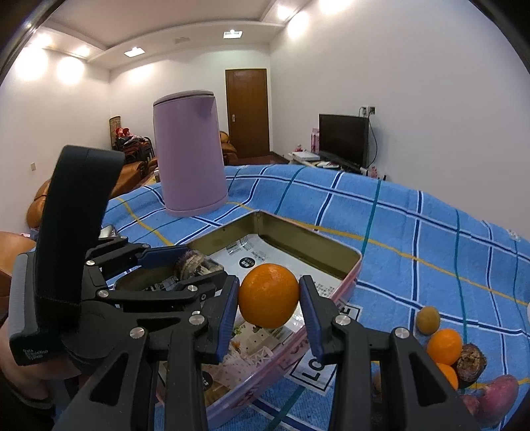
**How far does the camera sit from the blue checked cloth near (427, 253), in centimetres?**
22.2

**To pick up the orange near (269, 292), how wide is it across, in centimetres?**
3.4

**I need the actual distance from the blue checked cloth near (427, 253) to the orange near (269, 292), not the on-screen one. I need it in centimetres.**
25.4

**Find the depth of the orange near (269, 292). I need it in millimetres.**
106

